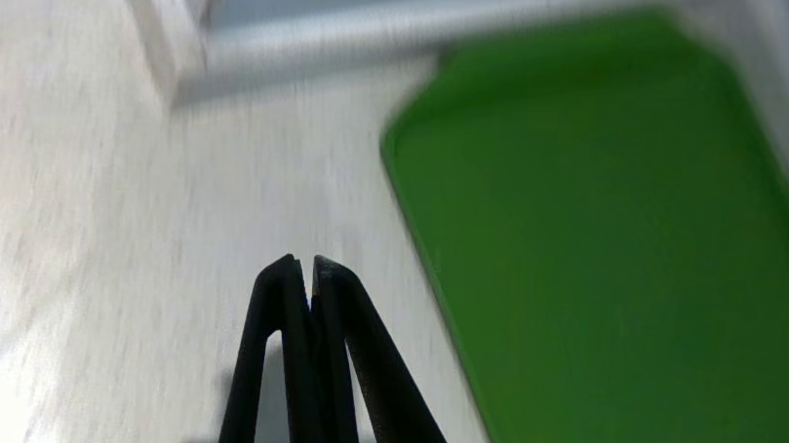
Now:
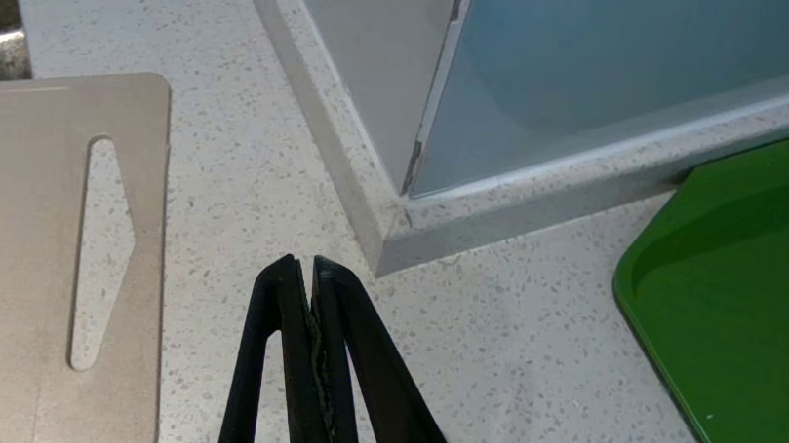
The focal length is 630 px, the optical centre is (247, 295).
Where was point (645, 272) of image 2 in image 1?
[406, 135]
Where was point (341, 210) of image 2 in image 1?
[140, 38]
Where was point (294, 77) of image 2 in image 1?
out of view
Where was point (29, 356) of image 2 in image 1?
out of view
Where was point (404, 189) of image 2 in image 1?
[201, 21]
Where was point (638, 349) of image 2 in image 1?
[391, 196]
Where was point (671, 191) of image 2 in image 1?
[436, 56]
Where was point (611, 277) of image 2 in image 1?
[379, 135]
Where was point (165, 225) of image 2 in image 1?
out of view
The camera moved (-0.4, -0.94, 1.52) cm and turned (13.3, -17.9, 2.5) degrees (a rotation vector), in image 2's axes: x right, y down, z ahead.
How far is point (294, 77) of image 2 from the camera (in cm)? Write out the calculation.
Match in image 1: out of view, so can't triangulate
Depth ≈ 39.8 cm
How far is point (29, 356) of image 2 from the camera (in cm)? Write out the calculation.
Match in image 1: out of view, so can't triangulate
Depth ≈ 34.7 cm
